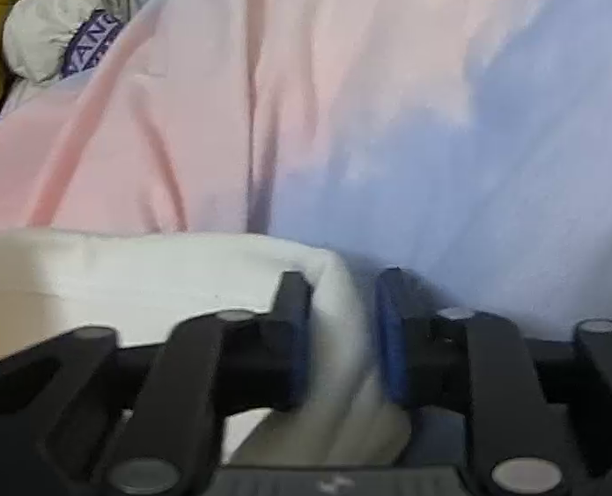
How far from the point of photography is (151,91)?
11.97 inches

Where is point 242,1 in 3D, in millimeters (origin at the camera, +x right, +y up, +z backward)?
(-30, 113, -289)

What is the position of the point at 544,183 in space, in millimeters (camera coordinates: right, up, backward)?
(62, 16, -162)

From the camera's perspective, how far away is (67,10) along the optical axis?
85.4cm

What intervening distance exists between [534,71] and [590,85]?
20 mm

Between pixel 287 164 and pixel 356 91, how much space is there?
0.120ft

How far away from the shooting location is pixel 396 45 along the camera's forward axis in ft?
0.735

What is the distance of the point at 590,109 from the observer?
0.526ft

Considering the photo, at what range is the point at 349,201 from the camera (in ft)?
0.692

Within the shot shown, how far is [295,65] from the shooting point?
257mm

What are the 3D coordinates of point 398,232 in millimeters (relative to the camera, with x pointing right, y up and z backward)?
(27, 4, -193)

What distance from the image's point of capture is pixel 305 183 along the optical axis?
9.02 inches

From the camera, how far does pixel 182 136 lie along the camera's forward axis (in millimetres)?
274

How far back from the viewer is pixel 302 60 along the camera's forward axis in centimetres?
25.5
